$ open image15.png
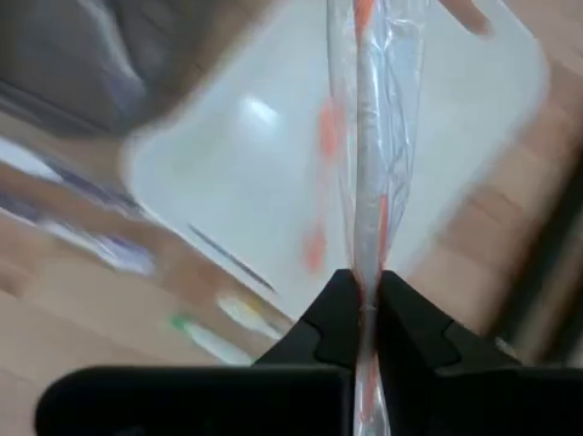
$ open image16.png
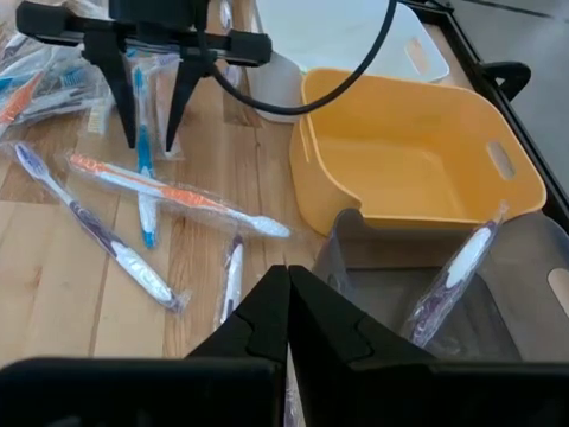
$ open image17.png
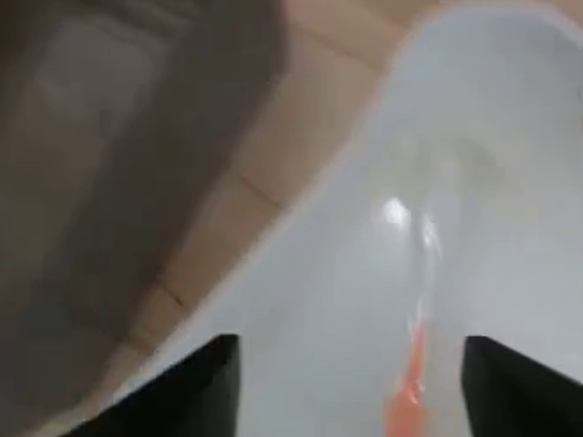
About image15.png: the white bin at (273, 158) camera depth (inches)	10.5
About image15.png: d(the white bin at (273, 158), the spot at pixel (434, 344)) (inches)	8.5
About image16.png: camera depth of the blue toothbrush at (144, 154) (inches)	12.8
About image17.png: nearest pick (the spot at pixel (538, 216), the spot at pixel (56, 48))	spot at pixel (538, 216)
